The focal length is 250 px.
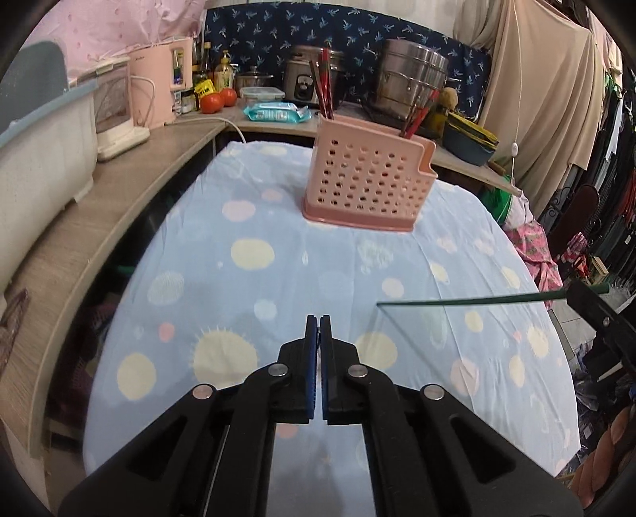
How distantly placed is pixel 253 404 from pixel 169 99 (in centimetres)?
71.1

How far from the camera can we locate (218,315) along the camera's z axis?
22.4cm

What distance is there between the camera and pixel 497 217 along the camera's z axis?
853 mm

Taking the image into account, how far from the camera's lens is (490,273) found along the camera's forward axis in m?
0.347

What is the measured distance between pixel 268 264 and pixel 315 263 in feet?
0.184

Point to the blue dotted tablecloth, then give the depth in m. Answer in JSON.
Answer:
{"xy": [302, 278], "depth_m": 0.275}

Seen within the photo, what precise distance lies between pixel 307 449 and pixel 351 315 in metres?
0.145

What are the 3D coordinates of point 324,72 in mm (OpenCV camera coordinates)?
(8, -248, 259)

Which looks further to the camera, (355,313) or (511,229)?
(511,229)

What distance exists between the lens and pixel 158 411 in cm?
14.5

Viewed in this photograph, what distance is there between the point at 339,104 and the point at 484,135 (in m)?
0.595

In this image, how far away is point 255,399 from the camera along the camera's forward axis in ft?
0.204

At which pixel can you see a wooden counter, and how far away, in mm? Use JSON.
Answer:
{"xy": [131, 187], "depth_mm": 276}

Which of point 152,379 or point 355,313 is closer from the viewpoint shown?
point 152,379

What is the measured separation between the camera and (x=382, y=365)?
21.9cm

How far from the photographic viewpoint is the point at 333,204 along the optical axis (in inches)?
13.23

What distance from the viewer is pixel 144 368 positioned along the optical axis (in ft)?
0.547

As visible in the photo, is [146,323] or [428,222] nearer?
[146,323]

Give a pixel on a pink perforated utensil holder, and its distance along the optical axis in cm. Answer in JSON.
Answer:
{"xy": [366, 183], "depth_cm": 31.2}

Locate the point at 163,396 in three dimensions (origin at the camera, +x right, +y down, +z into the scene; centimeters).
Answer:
(-13.5, 12.0, 15.6)
